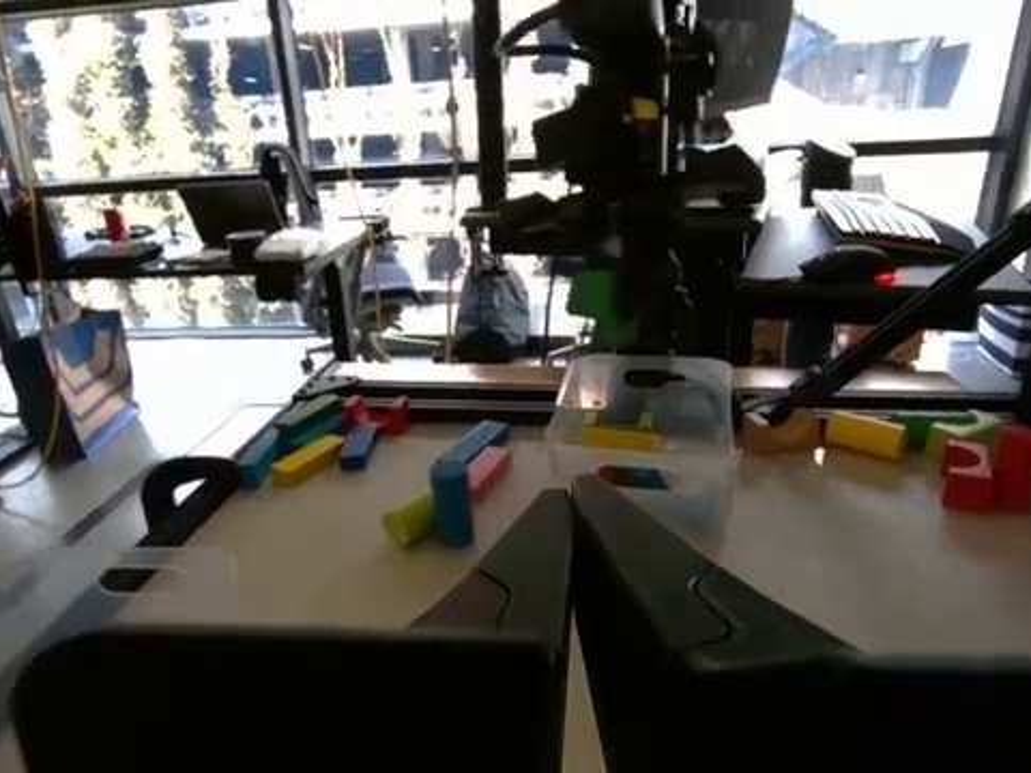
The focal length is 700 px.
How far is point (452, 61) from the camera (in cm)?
307.6
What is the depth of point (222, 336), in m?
3.556
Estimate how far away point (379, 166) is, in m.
3.276
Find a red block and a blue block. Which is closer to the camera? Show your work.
Red block: at (1025, 443), depth ~ 51.2 cm
Blue block: at (256, 460), depth ~ 63.4 cm
Comparison: 51.2 < 63.4
Answer: red block
